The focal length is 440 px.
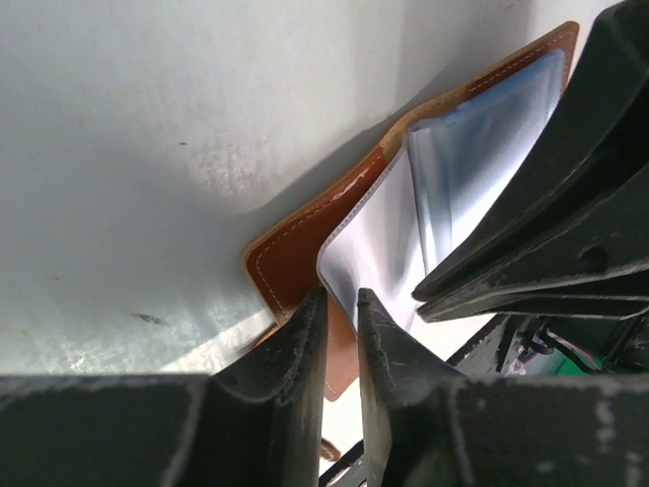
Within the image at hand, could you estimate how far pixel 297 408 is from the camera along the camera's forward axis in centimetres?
6.4

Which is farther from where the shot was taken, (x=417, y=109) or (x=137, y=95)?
(x=417, y=109)

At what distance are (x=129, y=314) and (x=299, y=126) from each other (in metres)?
0.067

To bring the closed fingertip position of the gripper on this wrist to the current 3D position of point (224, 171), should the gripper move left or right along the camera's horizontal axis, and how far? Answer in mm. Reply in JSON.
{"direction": "left", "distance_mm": 31}

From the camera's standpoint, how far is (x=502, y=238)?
0.138m

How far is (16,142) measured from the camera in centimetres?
8.0

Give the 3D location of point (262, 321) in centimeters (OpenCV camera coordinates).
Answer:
(-2.1, 2.6, 15.0)

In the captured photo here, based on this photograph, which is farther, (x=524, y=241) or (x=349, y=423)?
(x=349, y=423)

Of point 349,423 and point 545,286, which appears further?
point 349,423

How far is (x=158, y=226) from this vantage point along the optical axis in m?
0.107

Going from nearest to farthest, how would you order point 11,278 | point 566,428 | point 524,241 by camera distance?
point 566,428
point 11,278
point 524,241

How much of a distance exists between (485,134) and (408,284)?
7.1cm

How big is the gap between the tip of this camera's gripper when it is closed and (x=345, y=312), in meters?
0.018

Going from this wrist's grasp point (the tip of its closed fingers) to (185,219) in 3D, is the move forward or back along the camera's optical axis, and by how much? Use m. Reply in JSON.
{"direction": "back", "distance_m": 0.038}

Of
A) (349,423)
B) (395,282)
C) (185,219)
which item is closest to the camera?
(185,219)

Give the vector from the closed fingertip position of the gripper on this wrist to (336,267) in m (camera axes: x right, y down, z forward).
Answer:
(-0.002, -0.010, 0.002)

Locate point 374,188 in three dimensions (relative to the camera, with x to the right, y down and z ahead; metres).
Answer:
(0.017, -0.019, 0.148)

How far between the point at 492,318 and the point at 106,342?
11.79 inches

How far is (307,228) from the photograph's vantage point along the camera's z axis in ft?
0.456

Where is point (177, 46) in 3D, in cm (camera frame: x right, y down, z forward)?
(-3.0, -4.1, 9.1)

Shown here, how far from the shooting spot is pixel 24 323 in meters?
0.096

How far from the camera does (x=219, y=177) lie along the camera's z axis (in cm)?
11.3

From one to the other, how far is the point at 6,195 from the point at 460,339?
0.944 ft

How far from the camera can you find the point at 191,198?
110mm

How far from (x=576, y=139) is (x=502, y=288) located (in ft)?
0.171

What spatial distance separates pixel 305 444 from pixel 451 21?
0.139 metres

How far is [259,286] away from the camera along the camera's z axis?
13.6 cm
